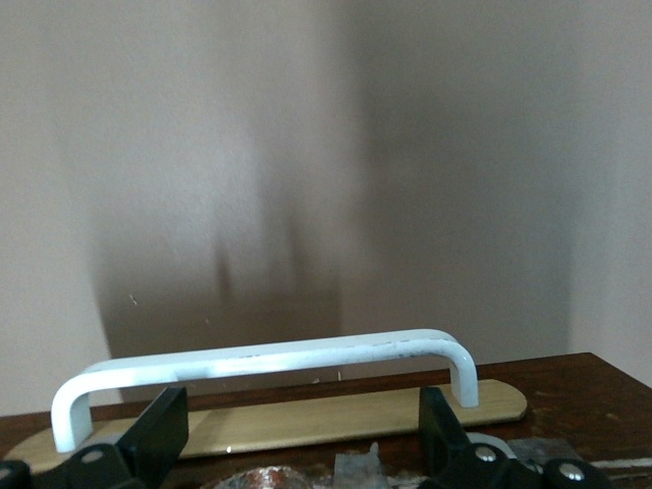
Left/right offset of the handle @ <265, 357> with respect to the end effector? Approximately 1.4 cm to the left.
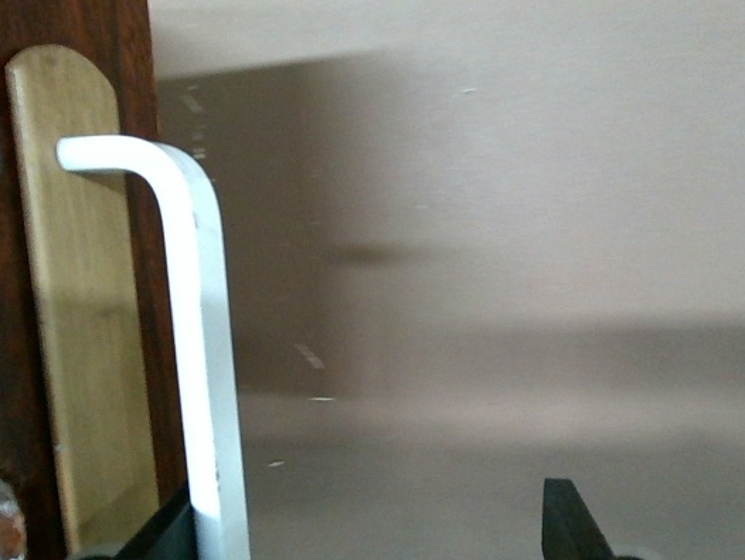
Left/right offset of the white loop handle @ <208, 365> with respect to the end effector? Approximately 3.5 cm to the left.
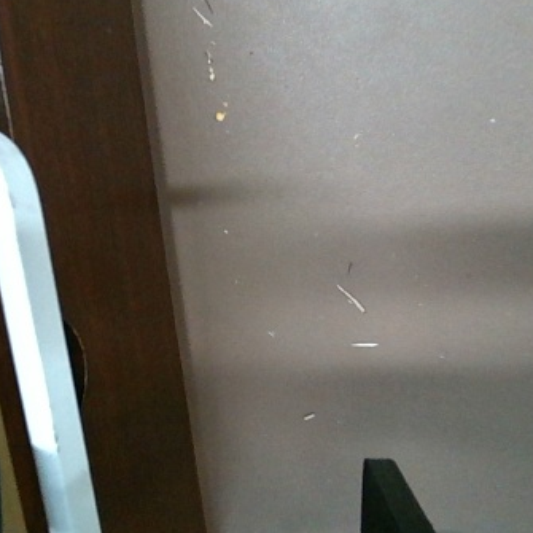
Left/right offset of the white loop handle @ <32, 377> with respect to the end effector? Approximately 3.4 cm to the left.
